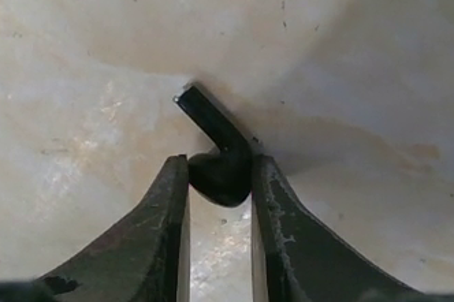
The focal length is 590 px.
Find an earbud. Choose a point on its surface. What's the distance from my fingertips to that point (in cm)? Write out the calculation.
Where the fingertips would meet: at (226, 169), depth ~ 14.9 cm
Earbud: at (219, 168), depth ~ 14.6 cm
Ahead = object depth - fingertip depth = 14.6 - 14.9 = -0.3 cm
Right of the fingertips ~ -0.2 cm
Down from the fingertips ~ -0.1 cm
Total distance = sqrt(ahead**2 + right**2 + down**2) = sqrt((-0.3)**2 + (-0.2)**2 + (-0.1)**2) = 0.4 cm
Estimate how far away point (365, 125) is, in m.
0.136
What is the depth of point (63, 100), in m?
0.165
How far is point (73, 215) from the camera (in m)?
0.186
